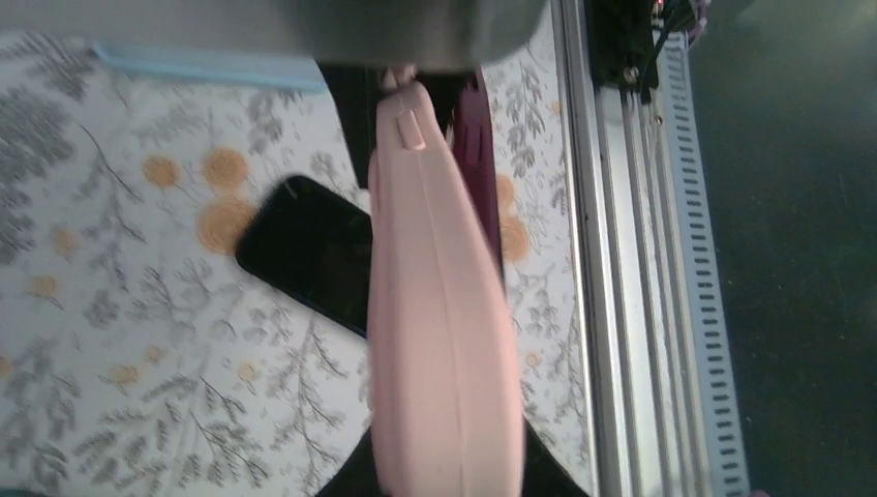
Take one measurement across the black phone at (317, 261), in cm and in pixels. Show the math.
Actual size ≈ 7.6 cm
Edge pixels: (295, 300), (351, 203)
Size in pixels = √((351 - 295)² + (300 - 203)²) = 112 px
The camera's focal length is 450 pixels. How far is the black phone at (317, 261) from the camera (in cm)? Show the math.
Distance = focal length · actual size / size in pixels = 450 · 7.6 / 112 = 30.5 cm
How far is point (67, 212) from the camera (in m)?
0.269
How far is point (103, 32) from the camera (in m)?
0.295
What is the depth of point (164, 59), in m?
0.301
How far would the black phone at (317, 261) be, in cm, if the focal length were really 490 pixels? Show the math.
Distance = focal length · actual size / size in pixels = 490 · 7.6 / 112 = 33.2 cm
